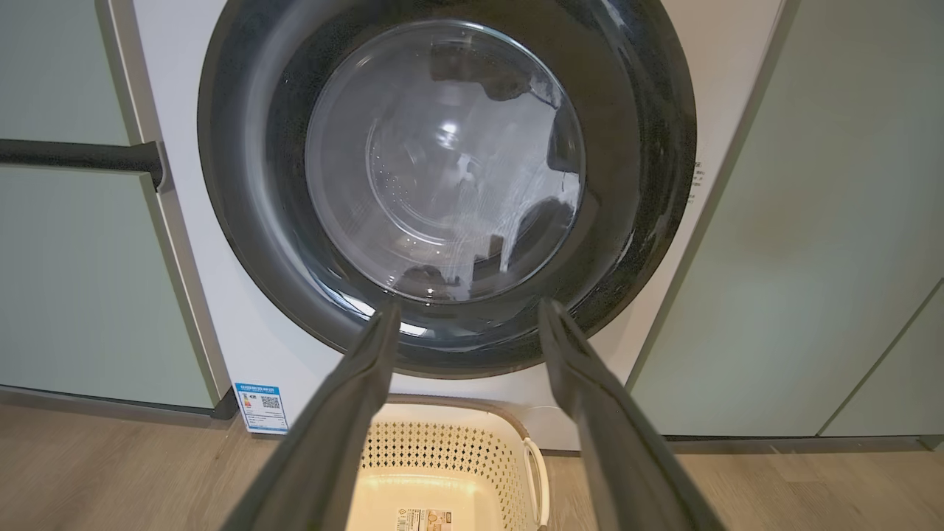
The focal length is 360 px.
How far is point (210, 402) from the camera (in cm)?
55.3
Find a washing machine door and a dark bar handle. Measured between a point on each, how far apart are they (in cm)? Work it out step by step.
Washing machine door: at (243, 243), depth ~ 37.3 cm
Dark bar handle: at (74, 154), depth ~ 37.1 cm
Gap across the image ~ 22.5 cm
Depth gap = 37.3 - 37.1 = 0.2 cm
Distance = sqrt(gap across the image**2 + depth gap**2) = sqrt(22.5**2 + 0.2**2) = 22.5 cm
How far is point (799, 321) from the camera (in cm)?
48.2
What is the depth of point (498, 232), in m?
0.420
